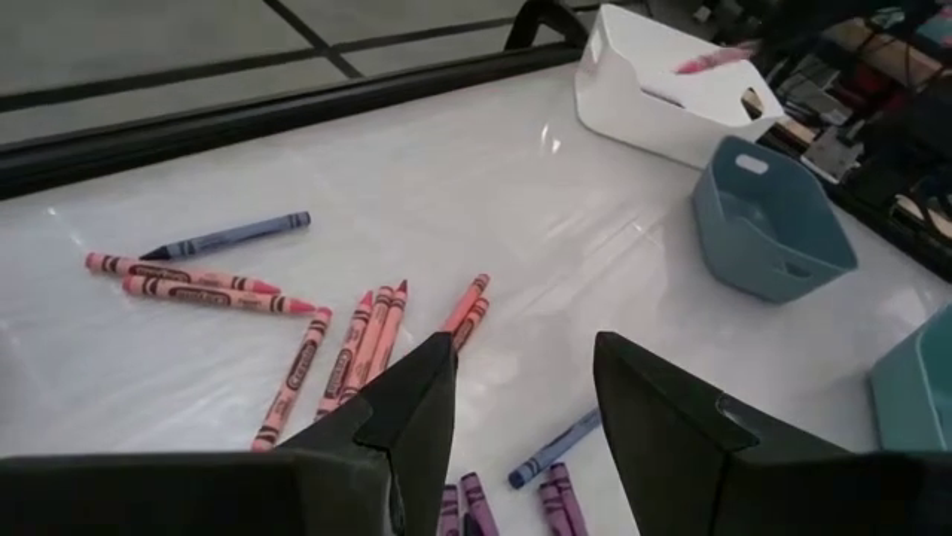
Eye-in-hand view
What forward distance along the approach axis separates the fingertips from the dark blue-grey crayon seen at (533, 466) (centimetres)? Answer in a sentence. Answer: The along-axis distance from the fingertips to the dark blue-grey crayon seen at (533, 466) works out to 9.5 cm.
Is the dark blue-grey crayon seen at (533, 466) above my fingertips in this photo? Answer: No.
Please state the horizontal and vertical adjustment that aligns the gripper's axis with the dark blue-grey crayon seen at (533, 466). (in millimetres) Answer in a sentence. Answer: Move the gripper 16 mm to the right and 117 mm down.
